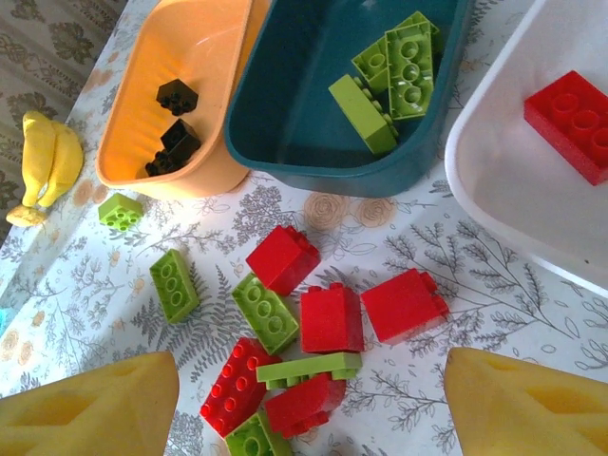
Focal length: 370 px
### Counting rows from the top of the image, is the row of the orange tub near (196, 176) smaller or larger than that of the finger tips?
smaller

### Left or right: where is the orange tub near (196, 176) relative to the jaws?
left

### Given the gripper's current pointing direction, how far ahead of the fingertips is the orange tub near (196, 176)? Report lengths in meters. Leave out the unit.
0.229

